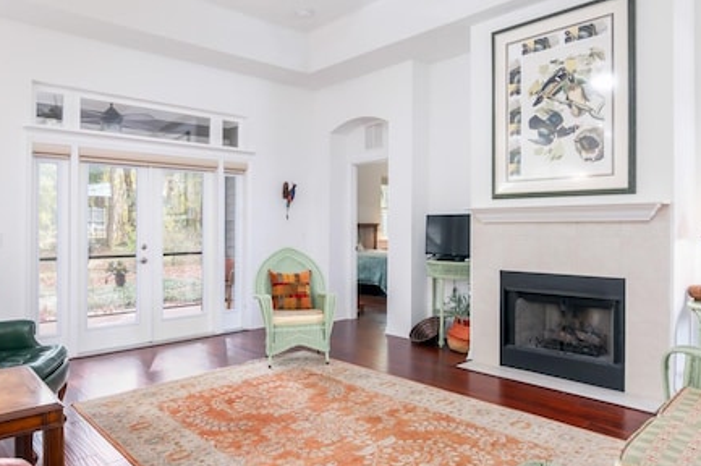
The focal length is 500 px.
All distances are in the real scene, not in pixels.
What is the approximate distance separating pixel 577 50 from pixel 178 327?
190 inches

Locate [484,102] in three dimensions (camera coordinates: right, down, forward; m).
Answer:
(1.23, -1.20, 4.74)

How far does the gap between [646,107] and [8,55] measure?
542 cm

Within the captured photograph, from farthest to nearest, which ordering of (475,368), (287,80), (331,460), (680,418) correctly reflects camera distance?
(287,80)
(475,368)
(331,460)
(680,418)

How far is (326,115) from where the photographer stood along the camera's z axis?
6902 millimetres

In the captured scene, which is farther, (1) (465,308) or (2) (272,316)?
(1) (465,308)

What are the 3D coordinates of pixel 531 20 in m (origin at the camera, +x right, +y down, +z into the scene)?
(1.54, -1.82, 4.43)

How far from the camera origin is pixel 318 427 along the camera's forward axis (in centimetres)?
318

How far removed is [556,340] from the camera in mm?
4483

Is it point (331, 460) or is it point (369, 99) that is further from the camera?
point (369, 99)

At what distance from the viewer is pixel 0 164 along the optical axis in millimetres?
4411

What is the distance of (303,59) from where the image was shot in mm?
6215

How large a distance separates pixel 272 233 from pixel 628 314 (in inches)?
162

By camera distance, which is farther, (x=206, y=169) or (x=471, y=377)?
(x=206, y=169)

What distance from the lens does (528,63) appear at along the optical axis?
14.5 ft

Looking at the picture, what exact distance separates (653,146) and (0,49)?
5.55m

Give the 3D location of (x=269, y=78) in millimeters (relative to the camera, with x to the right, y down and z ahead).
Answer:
(-1052, -1983, 6411)

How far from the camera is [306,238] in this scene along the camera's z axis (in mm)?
6959

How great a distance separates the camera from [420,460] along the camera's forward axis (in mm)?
2770

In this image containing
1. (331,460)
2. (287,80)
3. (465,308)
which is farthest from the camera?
(287,80)

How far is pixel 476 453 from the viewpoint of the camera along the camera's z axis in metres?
2.87

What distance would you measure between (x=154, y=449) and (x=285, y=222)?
13.4 feet

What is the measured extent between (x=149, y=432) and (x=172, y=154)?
338 cm
